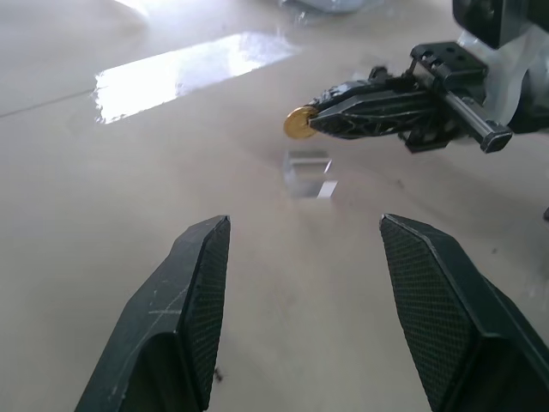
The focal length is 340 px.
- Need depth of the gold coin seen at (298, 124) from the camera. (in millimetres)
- ~222 mm
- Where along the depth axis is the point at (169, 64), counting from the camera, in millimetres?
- ~279 mm
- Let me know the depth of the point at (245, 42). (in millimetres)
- ~327 mm
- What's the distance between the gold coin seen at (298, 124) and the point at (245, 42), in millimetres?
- ~156 mm
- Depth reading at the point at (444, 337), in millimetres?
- ~65 mm
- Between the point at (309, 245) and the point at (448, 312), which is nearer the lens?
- the point at (448, 312)
